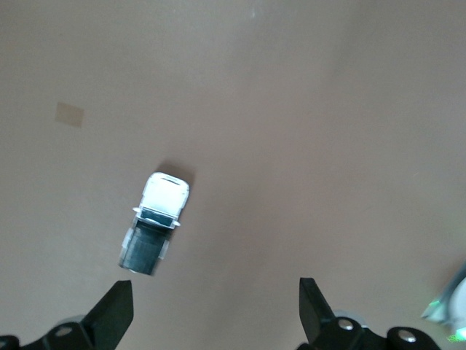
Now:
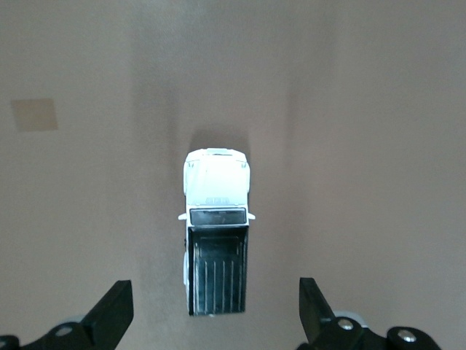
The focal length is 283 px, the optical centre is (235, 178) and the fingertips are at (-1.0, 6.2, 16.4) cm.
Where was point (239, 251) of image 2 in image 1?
[162, 241]
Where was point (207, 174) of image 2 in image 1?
[159, 191]
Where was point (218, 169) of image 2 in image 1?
[167, 190]
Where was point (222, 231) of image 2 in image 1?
[156, 227]
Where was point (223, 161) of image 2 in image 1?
[172, 187]
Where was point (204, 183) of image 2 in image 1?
[156, 195]
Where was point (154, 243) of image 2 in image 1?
[114, 216]
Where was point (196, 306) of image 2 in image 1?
[126, 263]
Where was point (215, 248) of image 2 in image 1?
[149, 234]
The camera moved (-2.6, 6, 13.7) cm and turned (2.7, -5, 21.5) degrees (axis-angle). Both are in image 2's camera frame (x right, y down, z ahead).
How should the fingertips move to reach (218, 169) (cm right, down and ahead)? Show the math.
In image 1: (167, 190)
Lens distortion: small
With the camera's turn undone = (167, 190) rotated by (-2.7, 5, -21.5) degrees = (203, 222)
Shift in y = 222 - 169 = 53 px
Pixels from centre = 222 - 178 = 44 px
Depth = (focal length × move down - pixels from centre × move ahead) / shift = (283 × 6 - 44 × 13.7) / 53 = (1698 - 602.8) / 53 = 1095.2 / 53 = 20.7 cm
Right of the camera = (x - centre x) × depth / focal length = (218 - 235) × 20.7 / 283 = -1.2 cm
Down from the camera = (y - centre y) × depth / focal length = (169 - 178) × 20.7 / 283 = -0.7 cm
Offset = (right, down, depth) - fingertips = (-1.2, -0.7, 20.7) - (-1.0, 6.2, 16.4) = (-0.2, -6.9, 4.3) cm
Between the fingers? no
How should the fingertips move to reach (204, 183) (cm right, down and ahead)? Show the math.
In image 1: (156, 195)
Lens distortion: small
With the camera's turn undone = (156, 195) rotated by (-2.7, 5, -21.5) degrees = (195, 231)
Shift in y = 231 - 183 = 48 px
Pixels from centre = 231 - 178 = 53 px
Depth = (focal length × move down - pixels from centre × move ahead) / shift = (283 × 6 - 53 × 13.7) / 48 = (1698 - 726.1) / 48 = 971.9 / 48 = 20.2 cm
Right of the camera = (x - centre x) × depth / focal length = (204 - 235) × 20.2 / 283 = -2.2 cm
Down from the camera = (y - centre y) × depth / focal length = (183 - 178) × 20.2 / 283 = 0.4 cm
Offset = (right, down, depth) - fingertips = (-2.2, 0.4, 20.2) - (-1.0, 6.2, 16.4) = (-1.2, -5.8, 3.8) cm
Between the fingers? no
